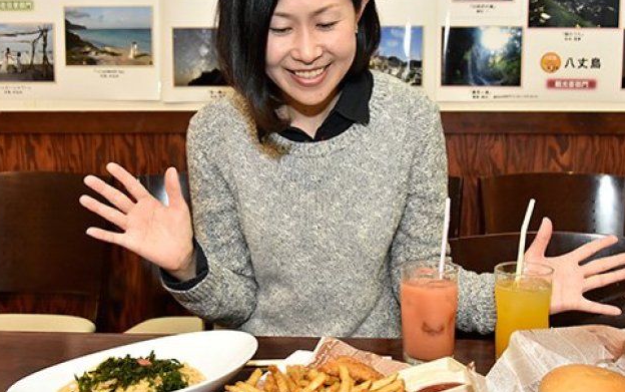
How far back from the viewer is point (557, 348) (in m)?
1.15

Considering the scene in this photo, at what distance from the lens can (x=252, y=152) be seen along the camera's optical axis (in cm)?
172

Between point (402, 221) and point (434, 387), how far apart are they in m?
0.67

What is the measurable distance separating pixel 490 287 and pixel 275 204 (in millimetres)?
491

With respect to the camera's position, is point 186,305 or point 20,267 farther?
point 20,267

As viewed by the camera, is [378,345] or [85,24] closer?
[378,345]

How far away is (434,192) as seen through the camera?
1744mm

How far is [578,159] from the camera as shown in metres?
2.82

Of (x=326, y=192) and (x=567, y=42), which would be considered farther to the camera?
(x=567, y=42)

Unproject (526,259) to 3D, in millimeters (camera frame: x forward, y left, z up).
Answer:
(1542, -427, -126)

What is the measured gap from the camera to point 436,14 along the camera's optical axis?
276 centimetres

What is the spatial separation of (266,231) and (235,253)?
118mm

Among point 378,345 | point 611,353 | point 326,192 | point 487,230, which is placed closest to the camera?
point 611,353

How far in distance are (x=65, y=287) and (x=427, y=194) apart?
1.38 m

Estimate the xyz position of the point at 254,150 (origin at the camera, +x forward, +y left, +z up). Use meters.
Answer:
(1.73, 0.13, 0.10)

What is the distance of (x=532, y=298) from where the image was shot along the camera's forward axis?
1.32m

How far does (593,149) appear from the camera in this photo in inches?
110

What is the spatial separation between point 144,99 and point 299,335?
1.47 m

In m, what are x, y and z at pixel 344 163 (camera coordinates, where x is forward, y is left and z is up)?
(1.69, -0.07, 0.07)

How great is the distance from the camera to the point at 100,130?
292 cm

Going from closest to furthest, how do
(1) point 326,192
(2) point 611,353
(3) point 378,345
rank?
(2) point 611,353 < (3) point 378,345 < (1) point 326,192

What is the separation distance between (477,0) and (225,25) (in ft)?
4.77

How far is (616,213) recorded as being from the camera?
2431mm
